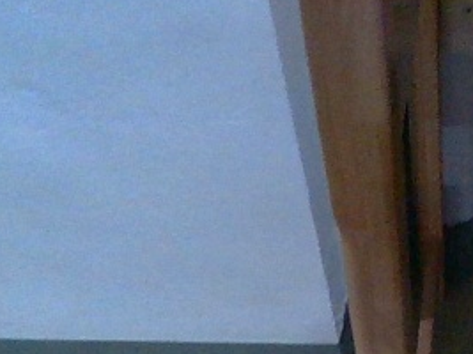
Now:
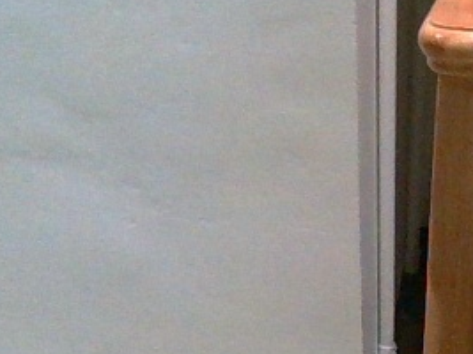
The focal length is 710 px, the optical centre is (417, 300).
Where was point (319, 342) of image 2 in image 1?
[272, 237]
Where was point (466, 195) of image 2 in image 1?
[360, 125]
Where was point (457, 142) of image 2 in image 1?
[336, 62]
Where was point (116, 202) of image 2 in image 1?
[13, 108]
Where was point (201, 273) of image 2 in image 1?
[128, 177]
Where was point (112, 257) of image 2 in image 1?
[27, 168]
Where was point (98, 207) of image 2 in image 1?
out of view
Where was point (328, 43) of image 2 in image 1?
out of view
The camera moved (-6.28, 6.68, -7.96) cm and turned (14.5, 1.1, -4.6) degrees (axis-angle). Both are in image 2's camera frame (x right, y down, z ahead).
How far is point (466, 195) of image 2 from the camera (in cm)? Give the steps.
In image 1: (360, 125)
Lens distortion: small
Without the rotation = (360, 125) rotated by (-14.5, -1.1, 4.6) degrees = (355, 303)
Disparity in x = 355 - 466 = -111 px
Pixels from centre = 355 - 417 = -62 px
Depth = (focal length * move right - pixels from centre * move ahead) / disparity = (710 * (-6.28) - (-62) * (-7.96)) / (-111) = (-4458.8 - 493.52) / (-111) = -4952.32 / (-111) = 44.6 cm
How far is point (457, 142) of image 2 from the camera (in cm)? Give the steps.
In image 1: (336, 62)
Lens distortion: small
Without the rotation = (336, 62) rotated by (-14.5, -1.1, 4.6) degrees = (338, 244)
Disparity in x = 338 - 457 = -119 px
Pixels from centre = 338 - 417 = -79 px
Depth = (focal length * move right - pixels from centre * move ahead) / disparity = (710 * (-6.28) - (-79) * (-7.96)) / (-119) = (-4458.8 - 628.84) / (-119) = -5087.64 / (-119) = 42.8 cm
